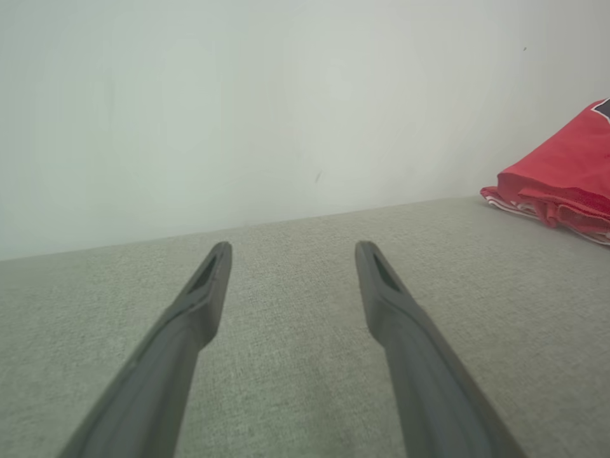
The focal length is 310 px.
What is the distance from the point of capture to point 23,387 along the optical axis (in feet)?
0.433

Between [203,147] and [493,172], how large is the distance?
565 millimetres

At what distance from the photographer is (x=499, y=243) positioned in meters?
0.282

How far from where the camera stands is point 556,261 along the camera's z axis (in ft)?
0.832

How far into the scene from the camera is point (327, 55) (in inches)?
17.12

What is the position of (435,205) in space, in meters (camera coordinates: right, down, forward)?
(0.160, -0.028, 0.385)

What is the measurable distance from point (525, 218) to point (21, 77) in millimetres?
580

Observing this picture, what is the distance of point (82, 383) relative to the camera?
13.6cm

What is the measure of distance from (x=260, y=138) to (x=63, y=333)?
347 mm

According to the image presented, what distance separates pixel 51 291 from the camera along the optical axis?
0.662 ft

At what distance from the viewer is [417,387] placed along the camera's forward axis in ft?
0.211

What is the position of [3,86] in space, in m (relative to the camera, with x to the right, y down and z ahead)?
(-0.335, -0.160, 0.314)

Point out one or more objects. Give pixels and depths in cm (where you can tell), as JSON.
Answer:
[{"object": "pale wall", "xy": [200, 95], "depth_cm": 39.4}, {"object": "garment", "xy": [600, 172]}]

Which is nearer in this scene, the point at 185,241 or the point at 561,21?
the point at 185,241

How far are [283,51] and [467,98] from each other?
1.115 ft

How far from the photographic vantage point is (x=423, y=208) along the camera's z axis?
376mm

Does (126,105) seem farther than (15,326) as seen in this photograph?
Yes

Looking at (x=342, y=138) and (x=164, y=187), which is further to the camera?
(x=342, y=138)
